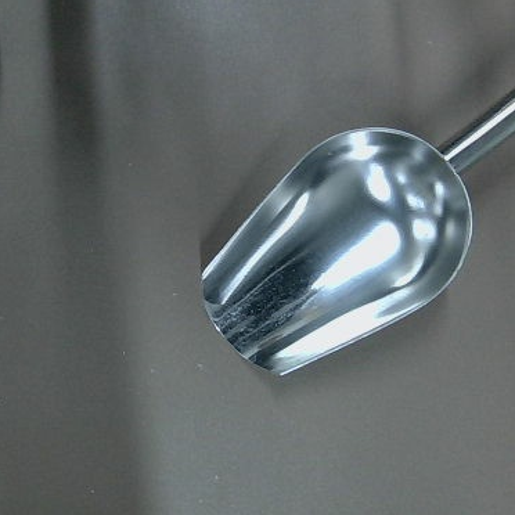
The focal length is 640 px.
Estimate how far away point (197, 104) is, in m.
0.37
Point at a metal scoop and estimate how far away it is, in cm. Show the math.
Pixel: (360, 236)
Edge pixels: (356, 131), (468, 242)
Span in pixels = sqrt((468 - 356)^2 + (242 - 131)^2) = 158 px
Physical span ≈ 8.0 cm
Depth = focal length * physical span / span in pixels = 640 * 8.0 / 158 = 32.4 cm
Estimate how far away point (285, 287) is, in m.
0.35
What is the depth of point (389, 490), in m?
0.36
